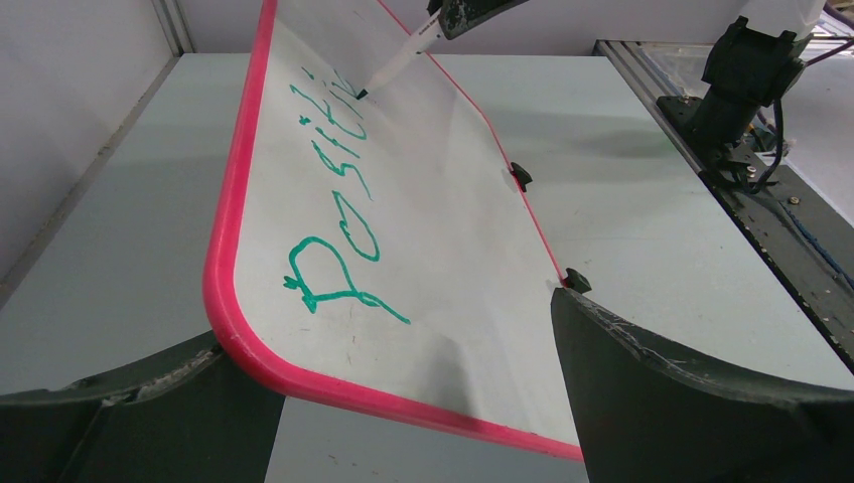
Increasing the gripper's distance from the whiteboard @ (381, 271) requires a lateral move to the right.
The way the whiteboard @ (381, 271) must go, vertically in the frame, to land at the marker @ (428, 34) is up.
